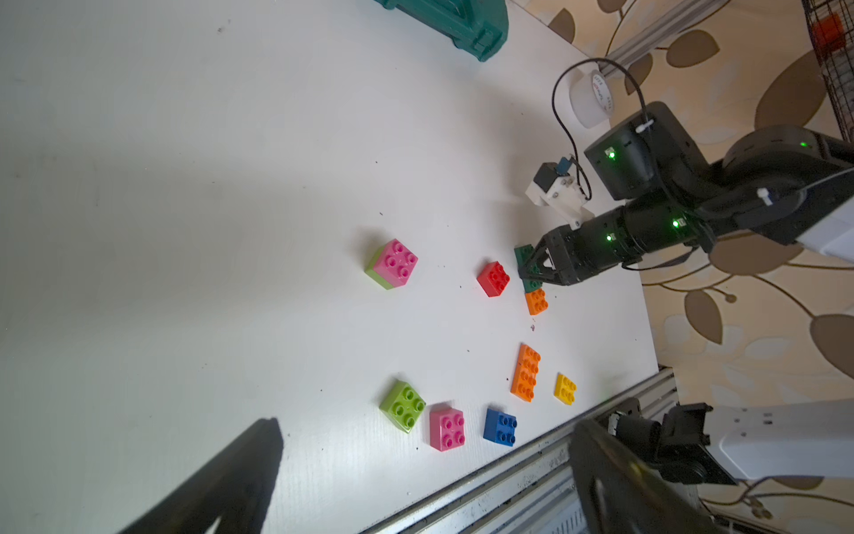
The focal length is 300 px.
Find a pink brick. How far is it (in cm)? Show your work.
Pixel: (446, 419)
Edges: (430, 430), (463, 428)
Apparent size = sqrt((463 - 430)**2 + (430 - 428)**2) = 33 px
True size ~ 3.6 cm
Distance from the camera = focal length * true size / apparent size = 300 * 3.6 / 33 = 32.7 cm
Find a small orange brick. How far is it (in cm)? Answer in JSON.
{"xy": [529, 358], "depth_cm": 40.5}
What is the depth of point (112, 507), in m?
0.18
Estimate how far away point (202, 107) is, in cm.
24.8
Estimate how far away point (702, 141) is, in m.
0.64
